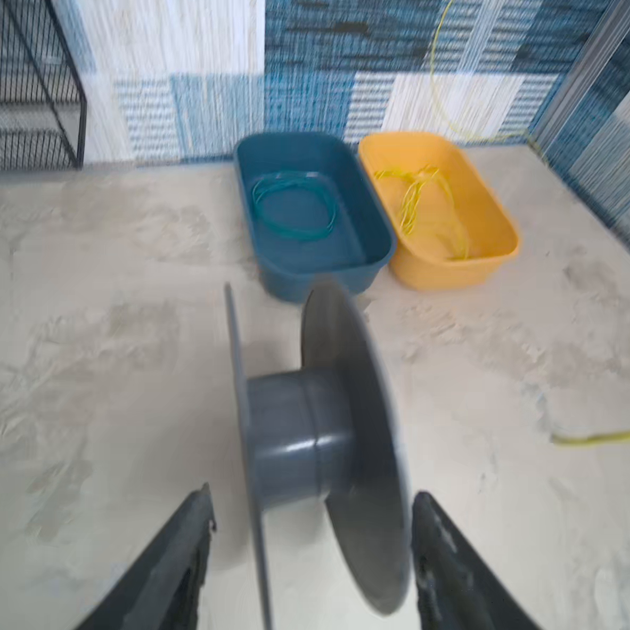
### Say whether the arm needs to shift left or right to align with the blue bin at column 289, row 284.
Left, I think.

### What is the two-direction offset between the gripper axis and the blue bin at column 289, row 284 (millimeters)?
The gripper should go 19 millimeters left and 60 millimeters down.

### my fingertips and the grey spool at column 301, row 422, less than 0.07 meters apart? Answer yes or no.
No

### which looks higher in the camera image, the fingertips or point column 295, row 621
The fingertips are higher in the camera image.

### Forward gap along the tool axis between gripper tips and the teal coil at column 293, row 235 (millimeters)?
Around 408 millimeters to go.

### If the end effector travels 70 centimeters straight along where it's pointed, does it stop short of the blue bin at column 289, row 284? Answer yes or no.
No

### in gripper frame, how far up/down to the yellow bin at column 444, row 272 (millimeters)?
Shift 64 millimeters down.

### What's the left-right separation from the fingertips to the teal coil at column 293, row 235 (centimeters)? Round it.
2 centimeters left or so.

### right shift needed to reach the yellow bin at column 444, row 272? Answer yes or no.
Yes

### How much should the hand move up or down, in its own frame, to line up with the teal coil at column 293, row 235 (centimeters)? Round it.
Go 5 centimeters down.

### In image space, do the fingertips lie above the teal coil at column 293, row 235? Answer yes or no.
No.

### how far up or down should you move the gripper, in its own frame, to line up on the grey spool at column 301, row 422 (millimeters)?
Go 55 millimeters down.

